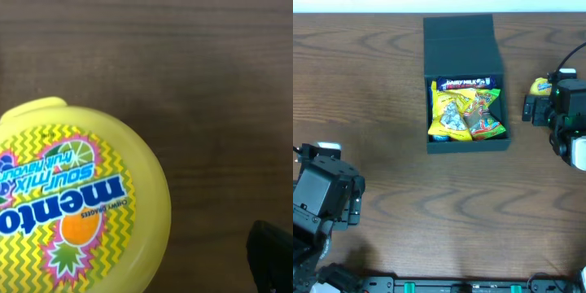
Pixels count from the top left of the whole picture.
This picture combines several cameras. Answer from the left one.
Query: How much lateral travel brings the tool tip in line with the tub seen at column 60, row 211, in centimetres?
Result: To be in line with the tub seen at column 60, row 211, the fingertips should slide 1.2 centimetres left.
